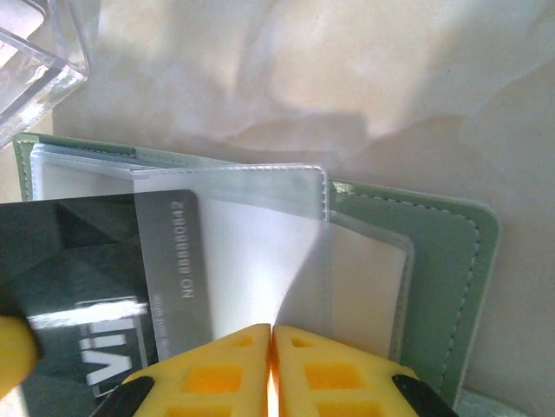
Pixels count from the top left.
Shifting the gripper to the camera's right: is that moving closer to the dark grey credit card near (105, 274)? No
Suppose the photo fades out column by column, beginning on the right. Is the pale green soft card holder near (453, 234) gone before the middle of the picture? Yes
